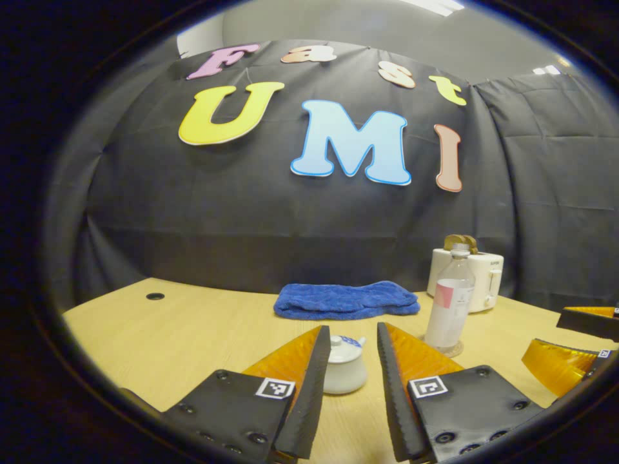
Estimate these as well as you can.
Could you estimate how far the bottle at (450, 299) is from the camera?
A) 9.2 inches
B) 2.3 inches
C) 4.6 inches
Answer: A
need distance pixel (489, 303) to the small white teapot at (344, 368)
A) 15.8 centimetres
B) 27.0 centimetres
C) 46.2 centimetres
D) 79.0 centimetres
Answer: C
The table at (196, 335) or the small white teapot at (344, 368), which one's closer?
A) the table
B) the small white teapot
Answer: B
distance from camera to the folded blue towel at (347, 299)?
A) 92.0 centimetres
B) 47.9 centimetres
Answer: B
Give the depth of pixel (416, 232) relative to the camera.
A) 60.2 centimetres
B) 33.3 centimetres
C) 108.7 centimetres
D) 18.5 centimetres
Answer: A
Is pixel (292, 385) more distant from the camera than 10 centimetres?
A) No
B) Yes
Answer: A
